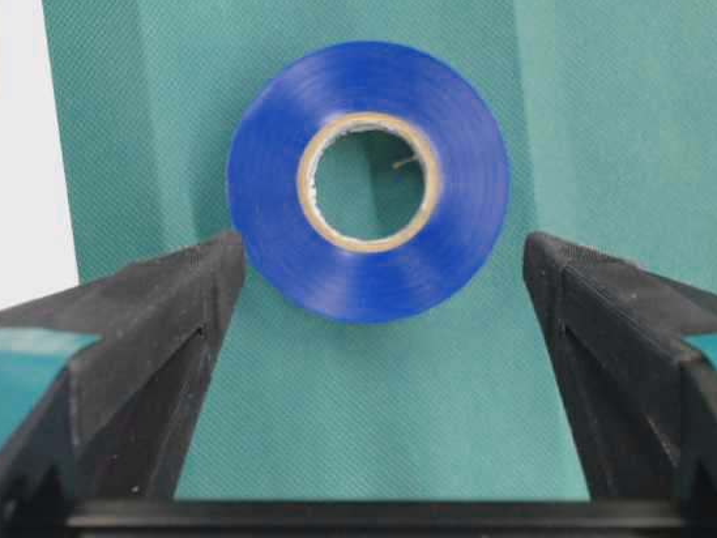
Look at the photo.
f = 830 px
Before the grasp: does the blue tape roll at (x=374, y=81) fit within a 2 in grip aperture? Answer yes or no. No
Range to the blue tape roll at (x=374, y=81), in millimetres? I'd say 219 mm.
